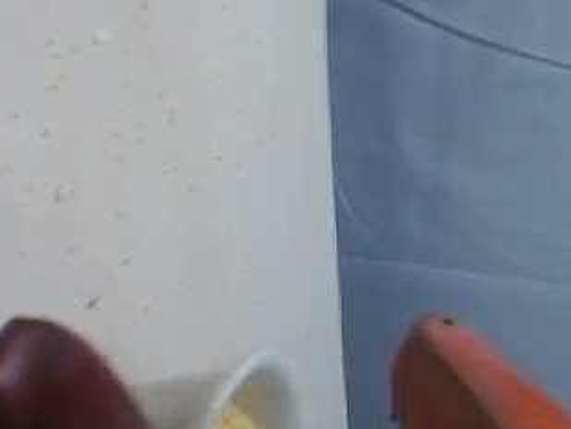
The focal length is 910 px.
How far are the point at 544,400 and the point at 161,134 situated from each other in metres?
0.170

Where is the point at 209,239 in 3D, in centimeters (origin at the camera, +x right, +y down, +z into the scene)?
(-2.5, 0.8, 30.6)

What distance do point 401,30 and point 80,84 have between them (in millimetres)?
378

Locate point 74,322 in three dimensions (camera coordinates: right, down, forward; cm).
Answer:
(-5.1, 2.6, 22.0)

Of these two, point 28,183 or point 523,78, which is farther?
point 523,78

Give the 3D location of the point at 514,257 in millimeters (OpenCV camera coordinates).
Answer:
(150, 28, 630)

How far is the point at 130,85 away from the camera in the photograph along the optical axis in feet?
0.752

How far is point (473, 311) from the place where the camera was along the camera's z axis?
0.667 m

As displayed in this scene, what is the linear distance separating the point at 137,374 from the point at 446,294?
43.1cm

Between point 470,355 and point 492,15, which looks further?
point 492,15

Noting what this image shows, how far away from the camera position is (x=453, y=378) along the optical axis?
0.104 metres

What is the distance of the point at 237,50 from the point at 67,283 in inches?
4.82

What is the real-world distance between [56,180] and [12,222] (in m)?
0.018

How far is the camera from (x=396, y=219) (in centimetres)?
63.9

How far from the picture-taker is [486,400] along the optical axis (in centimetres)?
9.8

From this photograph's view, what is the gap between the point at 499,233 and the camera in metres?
0.622

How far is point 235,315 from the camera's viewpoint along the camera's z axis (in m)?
0.347

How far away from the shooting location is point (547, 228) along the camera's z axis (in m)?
0.609

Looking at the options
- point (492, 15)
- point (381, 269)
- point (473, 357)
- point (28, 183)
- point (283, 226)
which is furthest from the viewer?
point (381, 269)

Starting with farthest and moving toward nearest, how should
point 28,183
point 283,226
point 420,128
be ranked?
point 420,128
point 283,226
point 28,183

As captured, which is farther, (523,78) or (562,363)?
(562,363)

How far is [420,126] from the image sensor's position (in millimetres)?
591

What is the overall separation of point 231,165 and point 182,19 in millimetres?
75
